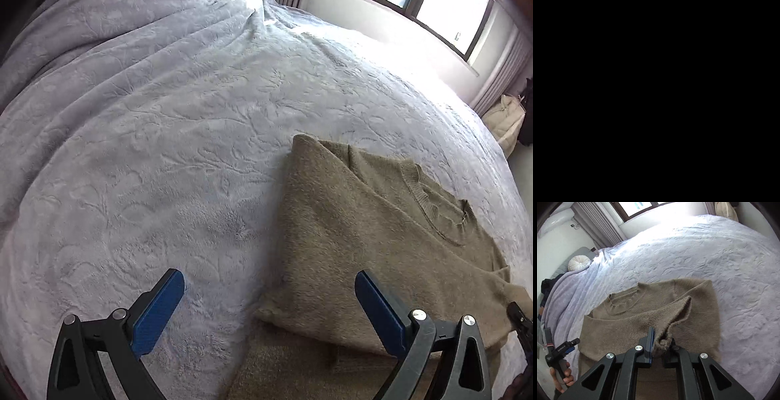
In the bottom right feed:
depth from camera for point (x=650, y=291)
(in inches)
9.3 inches
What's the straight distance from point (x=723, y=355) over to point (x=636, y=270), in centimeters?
36.5 centimeters
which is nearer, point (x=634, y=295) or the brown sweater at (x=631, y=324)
The brown sweater at (x=631, y=324)
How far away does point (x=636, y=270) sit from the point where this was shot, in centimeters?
33.8 centimeters
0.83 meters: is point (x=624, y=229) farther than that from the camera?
Yes
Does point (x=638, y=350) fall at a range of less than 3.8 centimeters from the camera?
No
